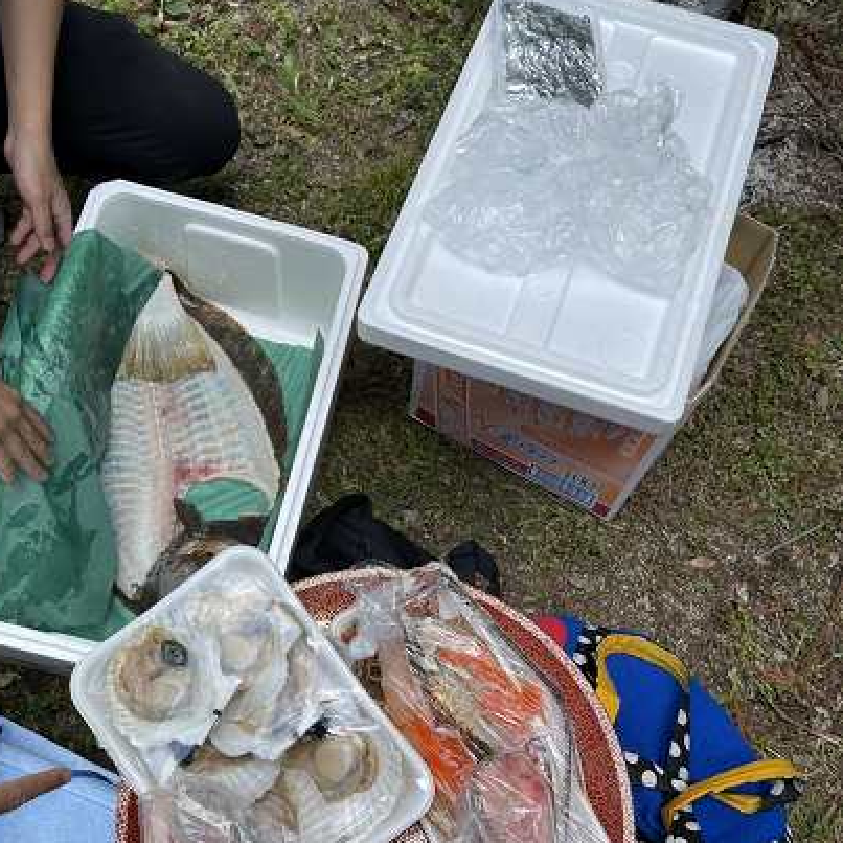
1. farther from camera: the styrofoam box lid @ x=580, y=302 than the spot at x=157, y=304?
nope
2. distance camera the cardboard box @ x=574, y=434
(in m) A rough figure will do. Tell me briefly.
Roughly 1.6 meters from the viewpoint.
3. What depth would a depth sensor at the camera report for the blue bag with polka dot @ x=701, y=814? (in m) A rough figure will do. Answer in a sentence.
The blue bag with polka dot @ x=701, y=814 sits about 1.5 meters away.
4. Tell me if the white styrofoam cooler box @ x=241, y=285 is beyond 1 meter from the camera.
yep
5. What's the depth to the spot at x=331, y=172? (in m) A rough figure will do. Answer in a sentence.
The camera is 2.0 meters from the spot at x=331, y=172.
